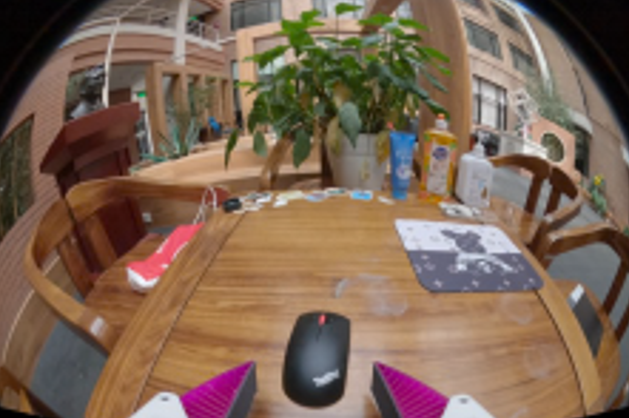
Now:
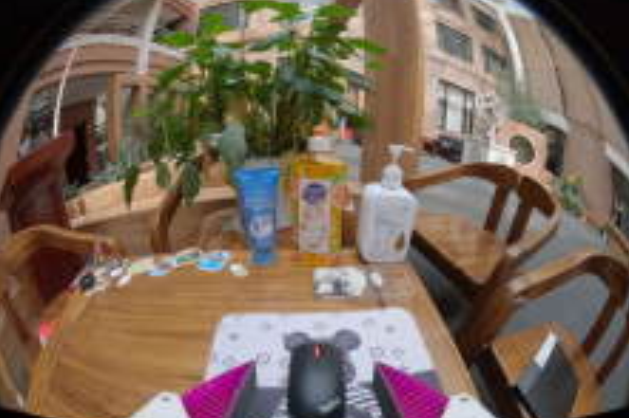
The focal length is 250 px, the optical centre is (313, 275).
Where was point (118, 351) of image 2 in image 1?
[312, 239]
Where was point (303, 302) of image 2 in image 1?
[440, 218]
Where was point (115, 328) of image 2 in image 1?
[297, 228]
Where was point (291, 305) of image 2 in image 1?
[434, 218]
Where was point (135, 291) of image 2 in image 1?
[301, 208]
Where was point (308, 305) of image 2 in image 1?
[444, 220]
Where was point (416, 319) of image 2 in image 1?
[504, 233]
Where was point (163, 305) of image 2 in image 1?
[339, 215]
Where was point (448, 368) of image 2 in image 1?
[527, 255]
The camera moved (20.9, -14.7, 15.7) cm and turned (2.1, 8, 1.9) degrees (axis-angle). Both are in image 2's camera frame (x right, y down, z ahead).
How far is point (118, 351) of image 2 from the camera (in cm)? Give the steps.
Match in image 1: (312, 239)
Lens distortion: too large to triangulate
Depth: about 24.7 cm
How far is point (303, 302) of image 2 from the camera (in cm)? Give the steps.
Match in image 1: (440, 218)
Lens distortion: too large to triangulate
Depth: about 34.4 cm
